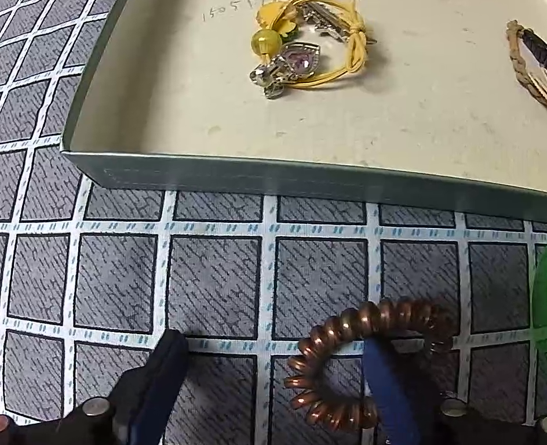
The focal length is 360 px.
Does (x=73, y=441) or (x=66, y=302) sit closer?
(x=73, y=441)

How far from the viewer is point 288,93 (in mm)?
127

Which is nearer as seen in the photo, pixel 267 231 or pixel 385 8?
pixel 267 231

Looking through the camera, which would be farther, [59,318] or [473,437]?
[59,318]

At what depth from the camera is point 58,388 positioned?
100 mm

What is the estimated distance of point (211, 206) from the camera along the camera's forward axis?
0.118 metres

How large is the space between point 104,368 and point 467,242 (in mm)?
133

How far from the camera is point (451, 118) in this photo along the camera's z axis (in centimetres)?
12.4

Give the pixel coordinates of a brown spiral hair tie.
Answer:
(386, 312)

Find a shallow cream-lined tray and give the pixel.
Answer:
(328, 181)

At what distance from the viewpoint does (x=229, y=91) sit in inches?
5.01

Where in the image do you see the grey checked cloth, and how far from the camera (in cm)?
(38, 283), 11.1 cm

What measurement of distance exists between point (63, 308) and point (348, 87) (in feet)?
0.434

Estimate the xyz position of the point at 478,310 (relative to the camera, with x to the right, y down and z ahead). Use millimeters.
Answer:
(72, 30, 107)

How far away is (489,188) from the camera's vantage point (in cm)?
9.0

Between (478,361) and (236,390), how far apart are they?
83 mm

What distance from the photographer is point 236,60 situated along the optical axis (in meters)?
0.132

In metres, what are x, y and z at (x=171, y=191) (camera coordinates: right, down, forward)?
(-0.035, -0.011, 0.119)

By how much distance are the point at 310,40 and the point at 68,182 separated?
0.112 metres

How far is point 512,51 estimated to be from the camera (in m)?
0.135
